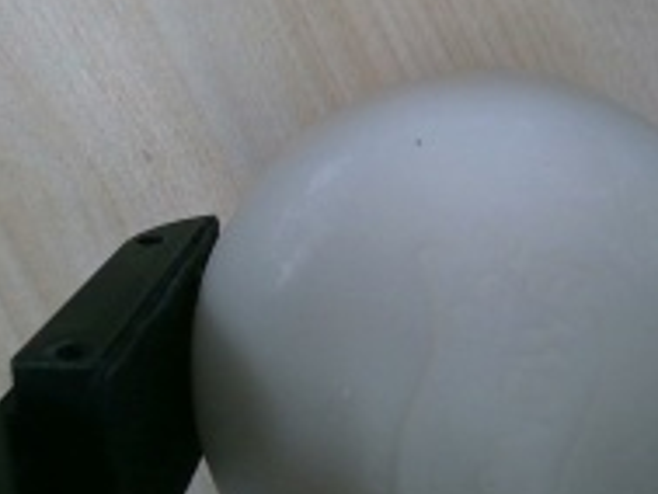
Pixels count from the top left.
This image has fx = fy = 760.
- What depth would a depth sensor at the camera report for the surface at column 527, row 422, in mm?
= 71
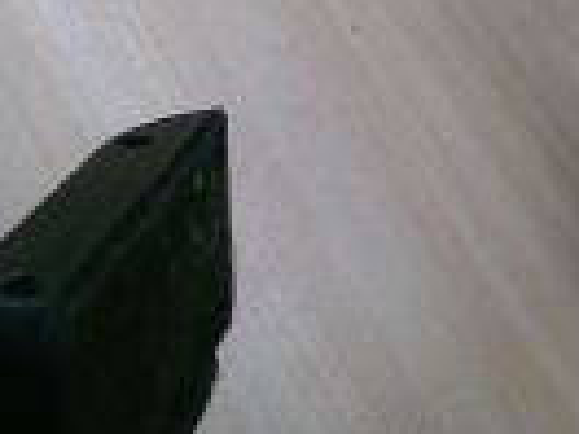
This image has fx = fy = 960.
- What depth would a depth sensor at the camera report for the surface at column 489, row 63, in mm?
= 169
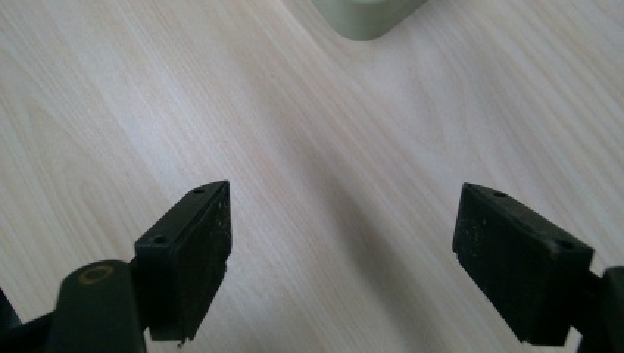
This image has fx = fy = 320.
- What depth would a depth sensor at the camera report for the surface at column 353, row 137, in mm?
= 164
